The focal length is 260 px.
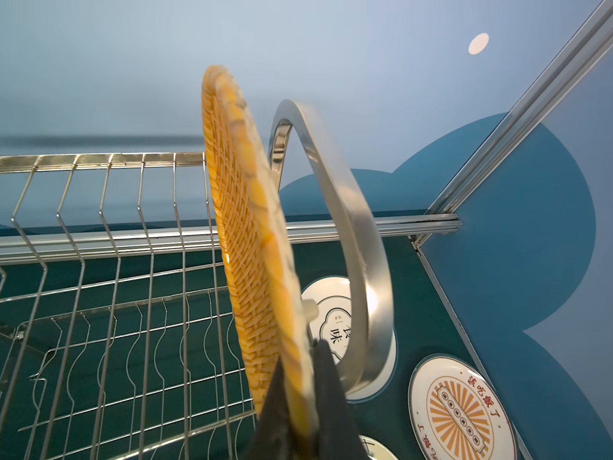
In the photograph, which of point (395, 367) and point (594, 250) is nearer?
point (594, 250)

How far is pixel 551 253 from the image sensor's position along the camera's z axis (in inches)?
16.80

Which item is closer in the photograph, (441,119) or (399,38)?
(399,38)

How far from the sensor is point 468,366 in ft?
1.67

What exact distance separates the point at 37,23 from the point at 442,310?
0.74m

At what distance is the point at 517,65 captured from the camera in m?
0.39

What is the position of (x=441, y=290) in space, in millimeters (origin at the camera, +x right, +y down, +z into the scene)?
(306, 126, 614)

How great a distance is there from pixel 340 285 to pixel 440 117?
1.096 ft

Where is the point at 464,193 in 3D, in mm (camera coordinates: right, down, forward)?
(340, -76, 577)

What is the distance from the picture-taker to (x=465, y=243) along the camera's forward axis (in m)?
0.58

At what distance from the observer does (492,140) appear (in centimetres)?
49.5

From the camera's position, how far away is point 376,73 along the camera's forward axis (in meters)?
0.34

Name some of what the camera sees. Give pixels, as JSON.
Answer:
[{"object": "upright slot wires", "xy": [180, 222]}]

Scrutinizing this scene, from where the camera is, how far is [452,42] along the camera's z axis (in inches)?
13.26

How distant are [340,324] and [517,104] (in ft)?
1.54

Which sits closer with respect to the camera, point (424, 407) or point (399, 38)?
point (399, 38)

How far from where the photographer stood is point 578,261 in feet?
1.30

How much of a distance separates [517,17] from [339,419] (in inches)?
18.80
